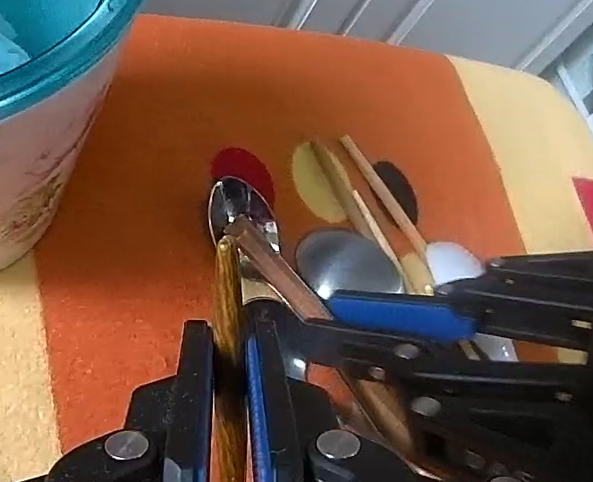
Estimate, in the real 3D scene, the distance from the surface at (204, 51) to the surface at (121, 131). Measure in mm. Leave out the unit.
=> 67
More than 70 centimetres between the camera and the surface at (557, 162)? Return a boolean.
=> False
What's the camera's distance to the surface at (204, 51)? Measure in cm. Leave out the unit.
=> 25.9
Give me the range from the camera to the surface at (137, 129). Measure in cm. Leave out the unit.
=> 22.6
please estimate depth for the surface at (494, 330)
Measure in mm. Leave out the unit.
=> 194
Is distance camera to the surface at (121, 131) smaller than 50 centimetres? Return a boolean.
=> True
